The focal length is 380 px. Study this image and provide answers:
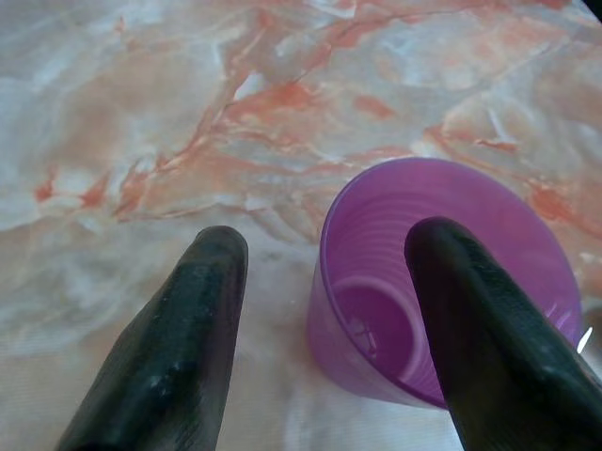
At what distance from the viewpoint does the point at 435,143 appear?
0.804 ft

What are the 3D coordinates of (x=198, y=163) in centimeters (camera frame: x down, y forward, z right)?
(-3.4, 21.0, -5.8)

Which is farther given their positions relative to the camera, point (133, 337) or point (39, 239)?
point (39, 239)

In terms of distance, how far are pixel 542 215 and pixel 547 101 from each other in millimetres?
116

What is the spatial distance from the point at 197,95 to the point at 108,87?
5.2 cm

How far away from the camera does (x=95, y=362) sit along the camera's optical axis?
0.15 metres

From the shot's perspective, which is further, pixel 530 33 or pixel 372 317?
pixel 530 33

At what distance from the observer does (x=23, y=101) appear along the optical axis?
21.5 centimetres

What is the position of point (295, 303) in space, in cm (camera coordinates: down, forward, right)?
(3.7, 17.7, -0.3)

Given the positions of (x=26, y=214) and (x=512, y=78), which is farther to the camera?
(x=512, y=78)

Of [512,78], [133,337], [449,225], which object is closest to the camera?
[133,337]

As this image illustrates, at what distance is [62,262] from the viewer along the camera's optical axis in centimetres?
17.1

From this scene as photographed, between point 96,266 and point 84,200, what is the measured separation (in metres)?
0.04

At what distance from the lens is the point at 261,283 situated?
18.0 centimetres

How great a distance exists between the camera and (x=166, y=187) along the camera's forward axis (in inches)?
7.85

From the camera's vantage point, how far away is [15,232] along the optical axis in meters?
0.18

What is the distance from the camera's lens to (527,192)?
0.23m

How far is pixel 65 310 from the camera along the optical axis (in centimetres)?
16.1

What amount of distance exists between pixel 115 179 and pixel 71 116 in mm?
53

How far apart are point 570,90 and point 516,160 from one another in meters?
0.11

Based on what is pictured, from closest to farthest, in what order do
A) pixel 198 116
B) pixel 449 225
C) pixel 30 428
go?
pixel 449 225, pixel 30 428, pixel 198 116

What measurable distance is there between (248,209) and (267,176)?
25mm

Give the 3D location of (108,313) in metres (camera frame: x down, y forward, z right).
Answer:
(0.038, 0.163, -0.084)
